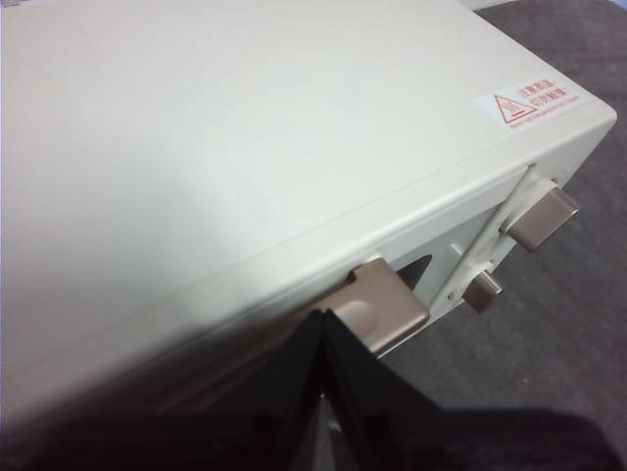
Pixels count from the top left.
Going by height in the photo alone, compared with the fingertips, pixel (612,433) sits lower.
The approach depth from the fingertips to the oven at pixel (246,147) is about 4.3 centimetres.
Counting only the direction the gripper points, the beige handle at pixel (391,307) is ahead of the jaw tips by 1.1 centimetres.
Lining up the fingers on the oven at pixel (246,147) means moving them 2.6 centimetres left and 4.7 centimetres up.
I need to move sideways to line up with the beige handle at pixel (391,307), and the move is 2.0 centimetres right.
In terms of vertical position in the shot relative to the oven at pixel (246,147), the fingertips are further down.
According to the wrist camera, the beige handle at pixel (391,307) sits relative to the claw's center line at 0.5 centimetres up.
